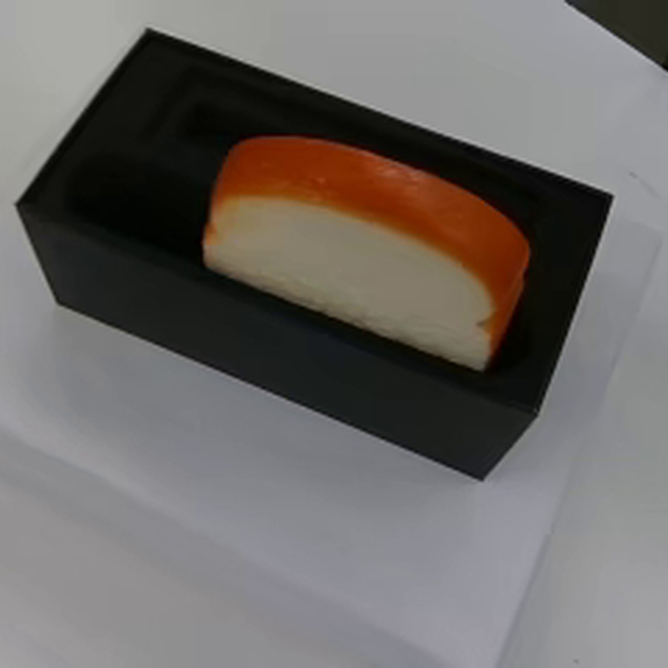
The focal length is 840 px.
Q: wondering how long the holder at (299, 357) is
A: 189 millimeters
Q: Roughly how far is the bread at (377, 254) from the holder at (299, 357) in the actual scene?
A: 72 millimeters
Q: Across, is the holder at (299, 357) bigger than 50 millimeters? (Y/N)
A: Y
Q: Between the bread at (377, 254) and the holder at (299, 357), which is nearer the lens?
A: the bread
